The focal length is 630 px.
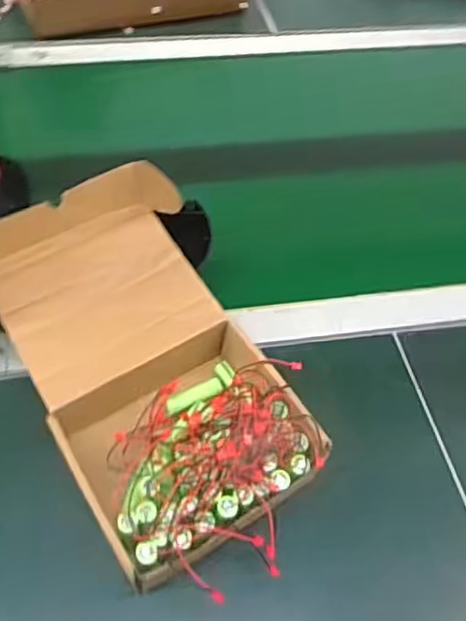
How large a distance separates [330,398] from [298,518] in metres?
0.107

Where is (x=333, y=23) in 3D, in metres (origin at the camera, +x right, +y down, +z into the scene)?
(0.166, -0.483, 1.041)

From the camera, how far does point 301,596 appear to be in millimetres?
470

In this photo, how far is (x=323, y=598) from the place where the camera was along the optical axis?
1.546ft

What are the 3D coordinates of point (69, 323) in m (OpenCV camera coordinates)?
(-0.133, 0.010, 0.503)

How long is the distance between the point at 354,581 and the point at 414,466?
0.106 m

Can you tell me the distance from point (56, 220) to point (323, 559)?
332 millimetres

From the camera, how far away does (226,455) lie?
18.01 inches

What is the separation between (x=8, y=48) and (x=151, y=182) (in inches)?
15.73

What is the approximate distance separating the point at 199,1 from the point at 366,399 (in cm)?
56.6

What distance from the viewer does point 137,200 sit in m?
0.535

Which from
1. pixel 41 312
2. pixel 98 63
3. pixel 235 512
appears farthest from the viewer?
pixel 98 63

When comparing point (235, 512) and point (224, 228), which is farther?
point (224, 228)

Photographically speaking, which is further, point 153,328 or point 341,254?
point 341,254

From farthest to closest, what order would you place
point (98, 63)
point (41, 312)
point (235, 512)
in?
point (98, 63)
point (41, 312)
point (235, 512)

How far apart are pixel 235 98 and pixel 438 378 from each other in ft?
1.621

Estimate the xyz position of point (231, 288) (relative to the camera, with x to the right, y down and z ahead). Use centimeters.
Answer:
(-0.5, -3.4, 91.7)

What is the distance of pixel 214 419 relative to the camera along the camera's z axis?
1.531ft

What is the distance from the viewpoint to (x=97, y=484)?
47.9 cm

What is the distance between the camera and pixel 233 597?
1.522 ft

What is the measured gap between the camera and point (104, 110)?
33.73 inches

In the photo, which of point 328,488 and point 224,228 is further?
point 224,228

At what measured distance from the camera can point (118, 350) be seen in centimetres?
50.5
